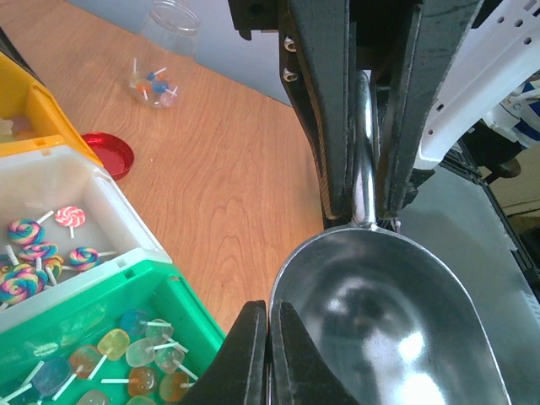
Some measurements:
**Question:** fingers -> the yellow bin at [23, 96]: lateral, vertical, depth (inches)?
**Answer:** Left 9.8 inches; up 1.2 inches; forward 10.7 inches

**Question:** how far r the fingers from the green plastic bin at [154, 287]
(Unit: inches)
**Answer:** Around 8.3 inches

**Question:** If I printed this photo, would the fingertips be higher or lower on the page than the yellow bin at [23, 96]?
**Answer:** Lower

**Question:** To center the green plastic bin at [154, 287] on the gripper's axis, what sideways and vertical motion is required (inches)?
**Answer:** Left 3.8 inches; down 4.3 inches

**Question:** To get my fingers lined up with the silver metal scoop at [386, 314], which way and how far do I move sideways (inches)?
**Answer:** Right 1.6 inches

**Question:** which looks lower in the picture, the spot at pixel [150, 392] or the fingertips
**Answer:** The spot at pixel [150, 392]

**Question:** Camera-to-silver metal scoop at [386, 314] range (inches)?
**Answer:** Around 4.5 inches

